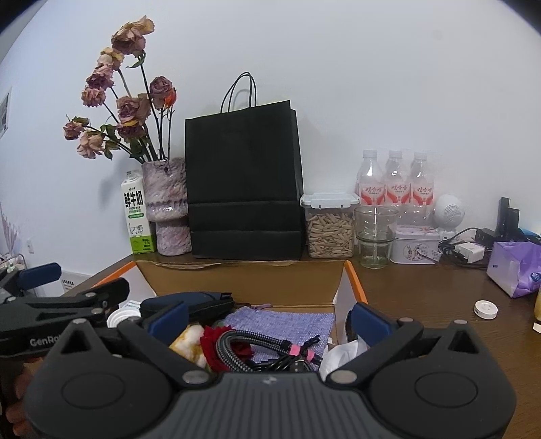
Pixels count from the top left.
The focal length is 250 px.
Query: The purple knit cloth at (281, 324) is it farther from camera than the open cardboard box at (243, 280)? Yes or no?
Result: No
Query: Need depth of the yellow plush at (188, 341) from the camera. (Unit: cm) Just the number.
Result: 22.1
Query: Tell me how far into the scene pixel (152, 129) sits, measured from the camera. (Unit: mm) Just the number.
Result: 543
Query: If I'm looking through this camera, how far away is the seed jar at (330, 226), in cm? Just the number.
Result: 50.5
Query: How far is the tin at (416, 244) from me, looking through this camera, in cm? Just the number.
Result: 44.8
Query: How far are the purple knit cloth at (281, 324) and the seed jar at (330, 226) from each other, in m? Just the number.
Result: 0.275
